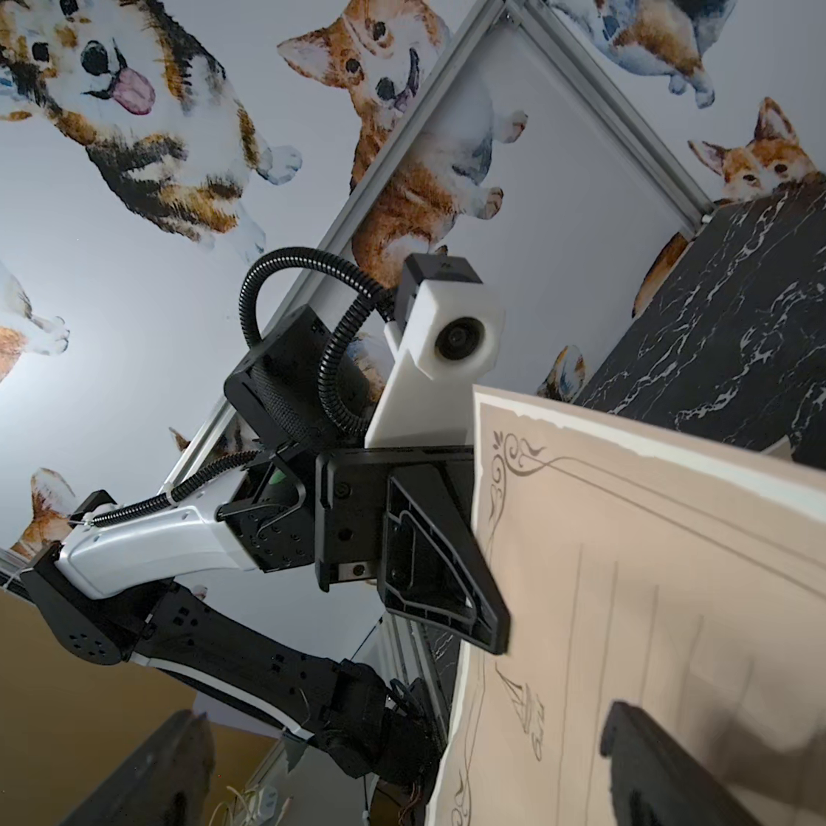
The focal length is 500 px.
Are the gripper and the tan ruled sheet at (692, 567) aligned to within 2 cm?
Answer: Nope
How far does the TCP still need to travel forward to reach the level of the tan ruled sheet at (692, 567) in centimetres?
Answer: Approx. 1.4 cm
